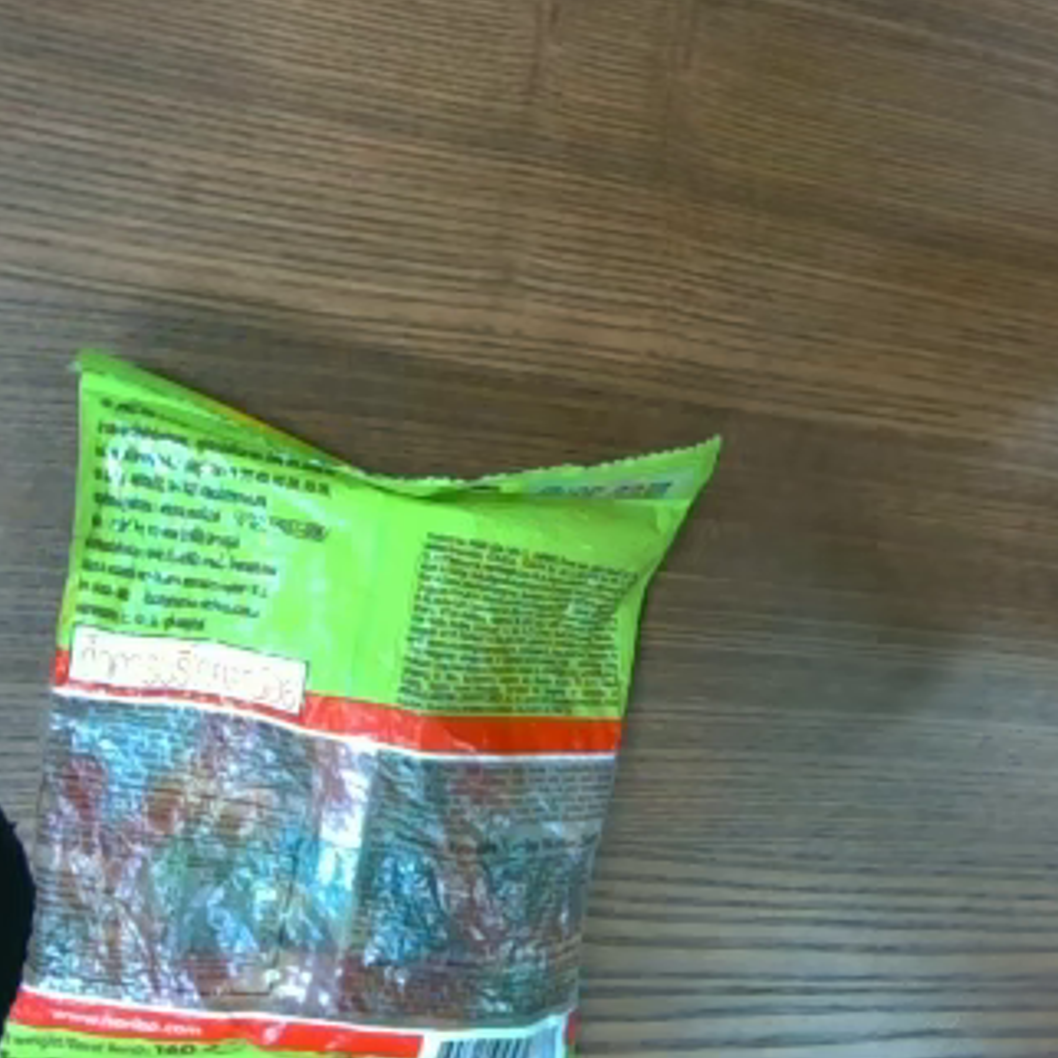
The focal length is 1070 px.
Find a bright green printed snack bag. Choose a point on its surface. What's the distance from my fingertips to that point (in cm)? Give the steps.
Where the fingertips would meet: at (554, 860), depth ≈ 9.5 cm
Bright green printed snack bag: at (346, 632), depth ≈ 22.9 cm
Forward = object depth − fingertip depth = 22.9 − 9.5 = 13.4 cm
Right of the fingertips ≈ -4.6 cm
Down from the fingertips ≈ -0.2 cm
Straight-line distance = √(forward² + right² + down²) = √(13.4² + (-4.6)² + (-0.2)²) = 14.2 cm
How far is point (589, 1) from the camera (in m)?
0.265
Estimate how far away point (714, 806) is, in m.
0.287
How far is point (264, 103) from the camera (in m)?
0.245
